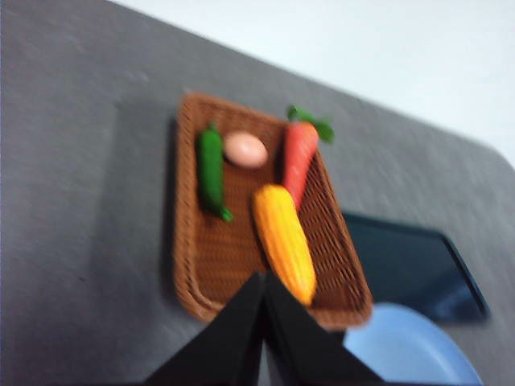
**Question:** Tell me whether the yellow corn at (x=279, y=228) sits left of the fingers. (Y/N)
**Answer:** N.

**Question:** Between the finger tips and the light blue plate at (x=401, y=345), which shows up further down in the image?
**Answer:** The light blue plate at (x=401, y=345).

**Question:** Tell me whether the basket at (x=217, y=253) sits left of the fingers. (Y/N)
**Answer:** Y.

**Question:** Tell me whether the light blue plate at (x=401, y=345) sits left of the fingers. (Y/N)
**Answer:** N.

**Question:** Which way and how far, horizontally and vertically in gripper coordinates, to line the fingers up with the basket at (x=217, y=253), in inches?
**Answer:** Left: 2.0 in, down: 4.9 in.

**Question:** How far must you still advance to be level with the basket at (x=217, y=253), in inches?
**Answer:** 9.2 in.

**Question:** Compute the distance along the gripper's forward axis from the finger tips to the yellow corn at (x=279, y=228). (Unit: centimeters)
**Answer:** 24.5 cm.

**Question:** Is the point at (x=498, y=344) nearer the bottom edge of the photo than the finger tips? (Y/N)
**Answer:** Y.

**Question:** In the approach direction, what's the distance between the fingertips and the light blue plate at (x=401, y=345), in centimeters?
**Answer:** 23.0 cm.

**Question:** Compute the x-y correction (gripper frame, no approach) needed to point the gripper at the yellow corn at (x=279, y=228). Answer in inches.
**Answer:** Right: 0.6 in, down: 3.9 in.

